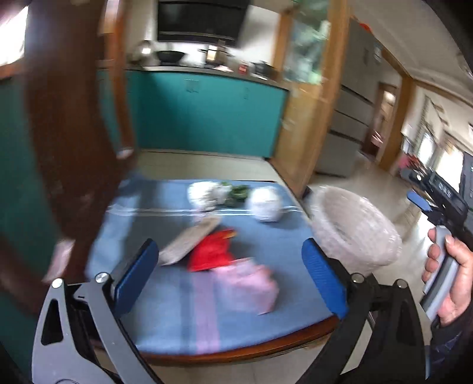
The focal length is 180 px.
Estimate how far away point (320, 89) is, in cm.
101.1
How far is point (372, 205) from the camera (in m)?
0.42
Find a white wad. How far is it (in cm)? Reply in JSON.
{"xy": [266, 203], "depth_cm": 33.6}
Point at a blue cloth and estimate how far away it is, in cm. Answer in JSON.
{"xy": [165, 310], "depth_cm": 19.0}
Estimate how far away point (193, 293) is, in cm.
22.1
